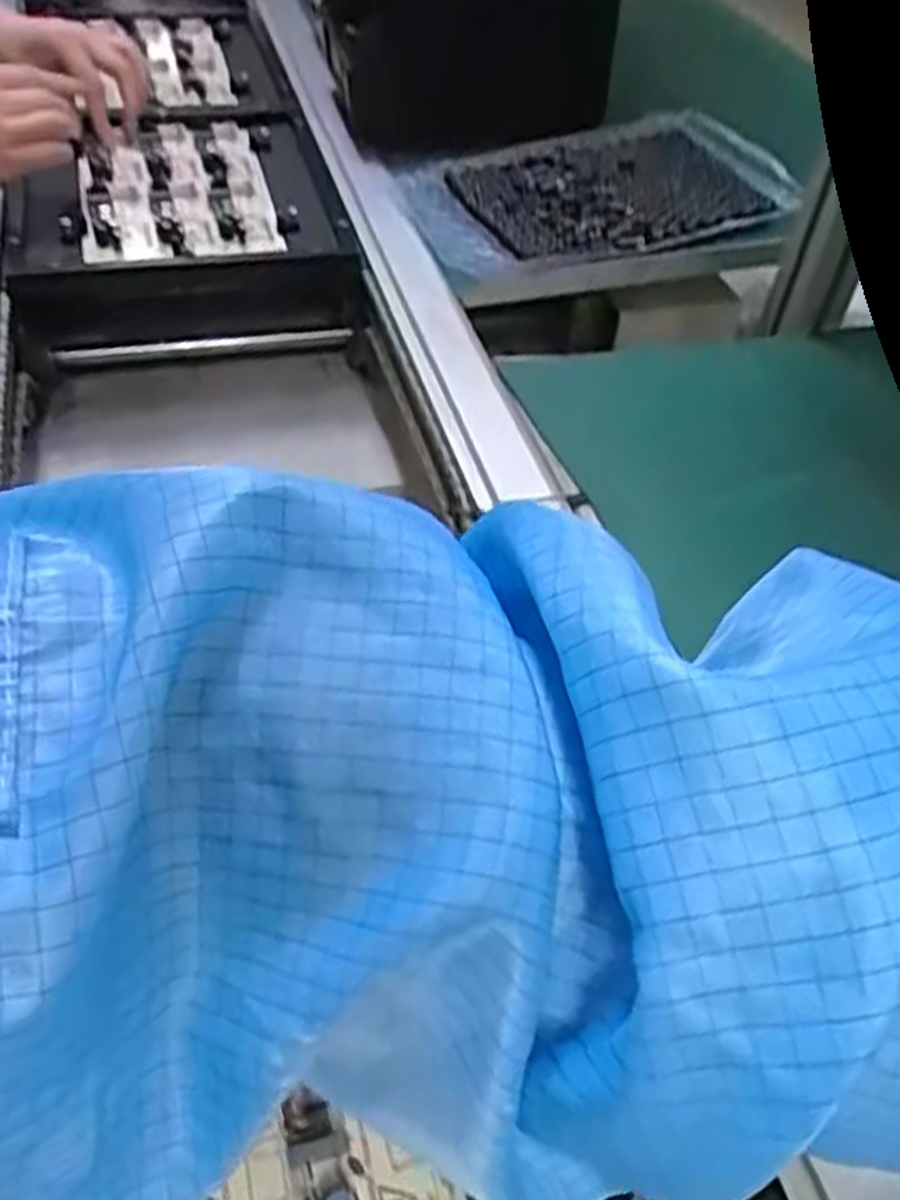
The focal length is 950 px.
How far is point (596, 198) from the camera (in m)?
0.749
